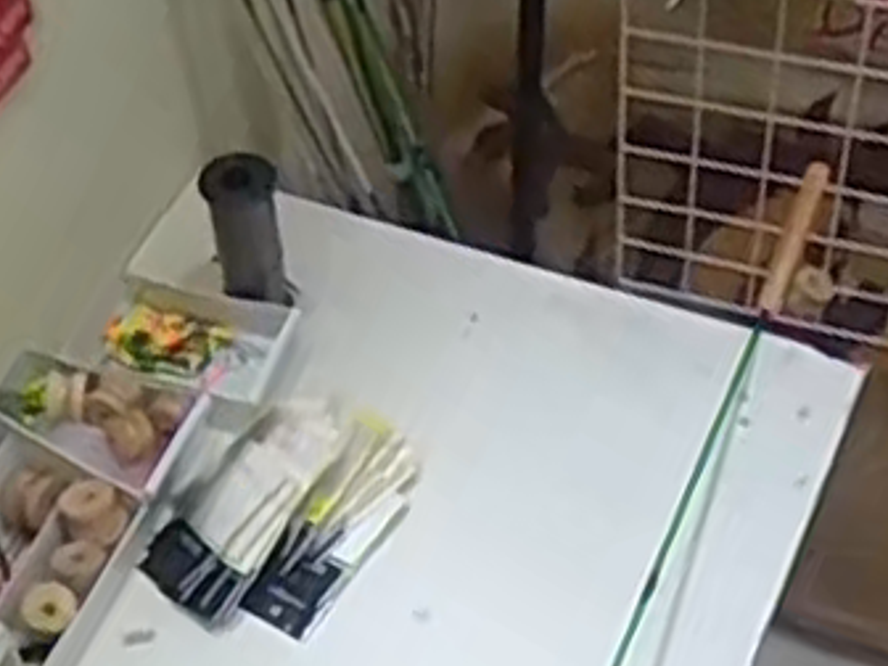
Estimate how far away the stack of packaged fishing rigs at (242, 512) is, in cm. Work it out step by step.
Opposite edges: (318, 401), (180, 608)
Actual size: about 15.1 cm
Apparent size = sqrt((318 - 180)^2 + (608 - 401)^2) = 249 px
Focal length: about 1560 px
Distance from the camera = focal length * actual size / apparent size = 1560 * 15.1 / 249 = 94.6 cm
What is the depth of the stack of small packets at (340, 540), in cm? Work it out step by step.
Opposite edges: (396, 430), (278, 631)
Actual size: about 14.2 cm
Apparent size = sqrt((396 - 278)^2 + (631 - 430)^2) = 233 px
Distance from the camera = focal length * actual size / apparent size = 1560 * 14.2 / 233 = 95.1 cm
